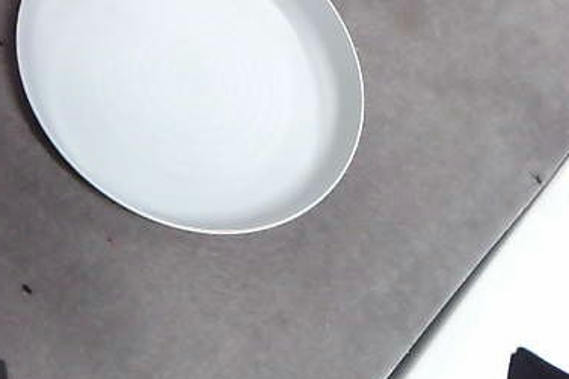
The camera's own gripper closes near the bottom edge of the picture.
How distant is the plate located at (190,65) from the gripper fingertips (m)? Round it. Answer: 0.27 m
